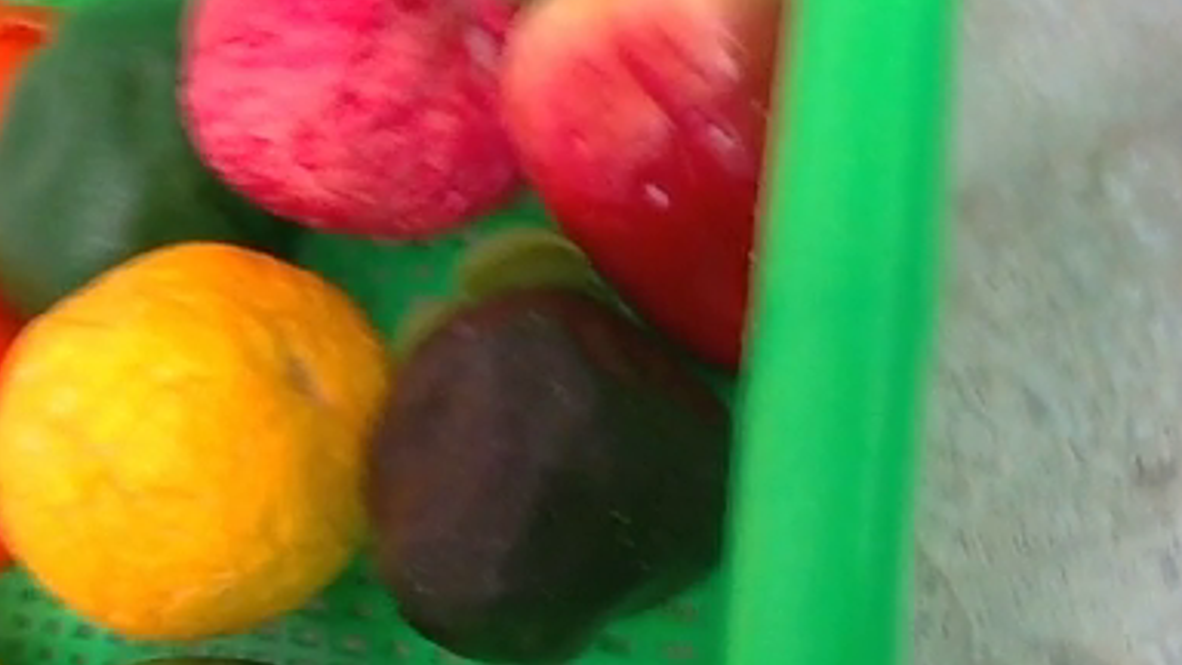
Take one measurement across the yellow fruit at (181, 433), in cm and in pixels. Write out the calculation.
Real size ≈ 6.8 cm
Edge pixels: (149, 635), (212, 246)
Apparent size = √((212 − 149)² + (635 − 246)²) = 394 px
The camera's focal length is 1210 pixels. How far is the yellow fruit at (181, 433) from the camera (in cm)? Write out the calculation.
Distance from the camera = focal length × real size / apparent size = 1210 × 6.8 / 394 = 20.9 cm
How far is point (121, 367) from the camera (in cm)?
19.6
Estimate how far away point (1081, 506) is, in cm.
18.7
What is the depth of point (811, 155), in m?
0.115
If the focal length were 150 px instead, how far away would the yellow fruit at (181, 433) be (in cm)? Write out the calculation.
Distance from the camera = focal length × real size / apparent size = 150 × 6.8 / 394 = 2.6 cm
